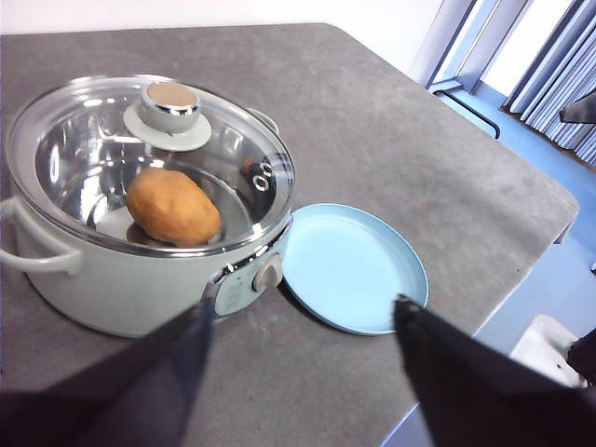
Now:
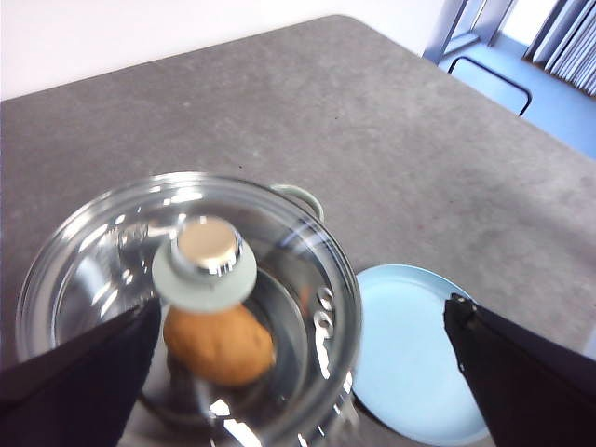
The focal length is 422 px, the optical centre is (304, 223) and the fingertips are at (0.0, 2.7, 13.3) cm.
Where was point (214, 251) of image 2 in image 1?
[176, 103]
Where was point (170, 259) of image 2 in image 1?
[140, 107]
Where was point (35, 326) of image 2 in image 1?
[19, 151]
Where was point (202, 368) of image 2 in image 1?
[156, 221]
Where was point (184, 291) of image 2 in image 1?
[148, 131]
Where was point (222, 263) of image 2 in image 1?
[181, 109]
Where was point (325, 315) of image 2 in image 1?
[262, 178]
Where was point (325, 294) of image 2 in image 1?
[264, 167]
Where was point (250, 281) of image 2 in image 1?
[201, 141]
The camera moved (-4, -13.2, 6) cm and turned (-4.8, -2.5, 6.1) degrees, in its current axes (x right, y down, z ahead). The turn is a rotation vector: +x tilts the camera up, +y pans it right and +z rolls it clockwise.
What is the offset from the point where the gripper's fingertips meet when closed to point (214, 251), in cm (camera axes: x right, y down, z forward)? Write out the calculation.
Match in image 1: (176, 103)
Lens distortion: small
With the camera's turn undone = (176, 103) rotated by (4.8, 2.5, -6.1) degrees = (179, 79)
Disparity in y = 79 - 251 = -172 px
Pixels from centre = 79 - 223 = -144 px
Depth = (focal length * move down - pixels from centre * move ahead) / disparity = (422 * (-13.2) - (-144) * 6) / (-172) = (-5570.4 - (-864)) / (-172) = -4706.4 / (-172) = 27.4 cm
Right of the camera = (x - centre x) * depth / focal length = (214 - 304) * 27.4 / 422 = -5.8 cm
Down from the camera = (y - centre y) * depth / focal length = (251 - 223) * 27.4 / 422 = 1.8 cm
Offset = (right, down, depth) - fingertips = (-5.8, 1.8, 27.4) - (0.0, 2.7, 13.3) = (-5.8, -0.9, 14.1) cm
If I closed now, would that point be between the fingertips? no
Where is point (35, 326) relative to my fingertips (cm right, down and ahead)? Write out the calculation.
Match in image 1: (19, 151)
Lens distortion: small
With the camera's turn undone = (19, 151) rotated by (4.8, 2.5, -6.1) degrees = (33, 146)
Disparity in y = 146 - 326 = -180 px
Pixels from centre = 146 - 223 = -77 px
Depth = (focal length * move down - pixels from centre * move ahead) / disparity = (422 * (-13.2) - (-77) * 6) / (-180) = (-5570.4 - (-462)) / (-180) = -5108.4 / (-180) = 28.4 cm
Right of the camera = (x - centre x) * depth / focal length = (35 - 304) * 28.4 / 422 = -18.1 cm
Down from the camera = (y - centre y) * depth / focal length = (326 - 223) * 28.4 / 422 = 6.9 cm
Offset = (right, down, depth) - fingertips = (-18.1, 6.9, 28.4) - (0.0, 2.7, 13.3) = (-18.1, 4.2, 15.1) cm
If I closed now, would that point be between the fingertips? no
